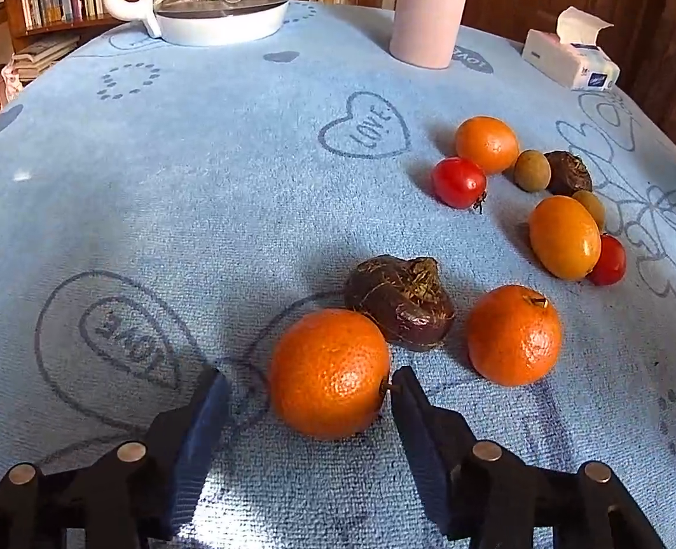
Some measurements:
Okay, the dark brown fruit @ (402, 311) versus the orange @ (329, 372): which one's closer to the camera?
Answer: The orange.
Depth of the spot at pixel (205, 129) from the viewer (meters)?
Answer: 0.216 m.
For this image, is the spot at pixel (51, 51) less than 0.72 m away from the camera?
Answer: No.
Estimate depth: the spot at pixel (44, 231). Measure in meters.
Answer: 0.152 m.
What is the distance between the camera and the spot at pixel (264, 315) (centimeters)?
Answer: 14.7 cm.
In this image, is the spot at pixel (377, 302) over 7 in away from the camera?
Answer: No.
